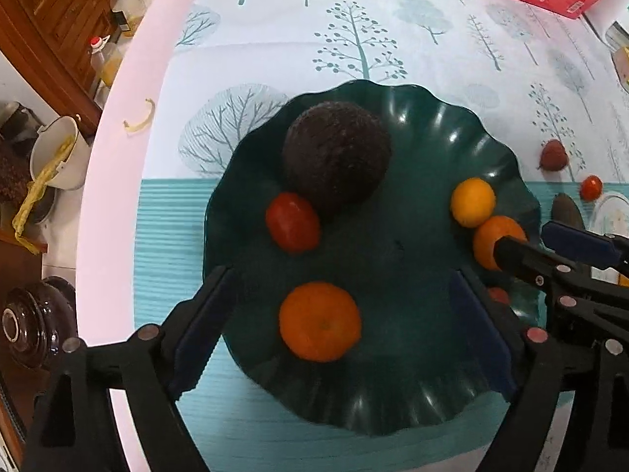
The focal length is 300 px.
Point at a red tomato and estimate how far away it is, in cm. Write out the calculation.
Pixel: (290, 218)
Endpoints: (280, 193), (305, 251)
Size in pixels = sqrt((305 - 280)^2 + (251 - 193)^2) = 63 px
Physical size ≈ 3.5 cm
Distance from the camera = focal length * physical size / size in pixels = 300 * 3.5 / 63 = 16.7 cm
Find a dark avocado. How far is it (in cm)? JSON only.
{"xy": [337, 147], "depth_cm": 15.2}
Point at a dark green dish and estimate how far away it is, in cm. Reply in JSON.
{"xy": [394, 249], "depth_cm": 19.2}
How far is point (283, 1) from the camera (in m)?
0.26
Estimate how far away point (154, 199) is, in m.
0.18
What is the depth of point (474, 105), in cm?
25.3
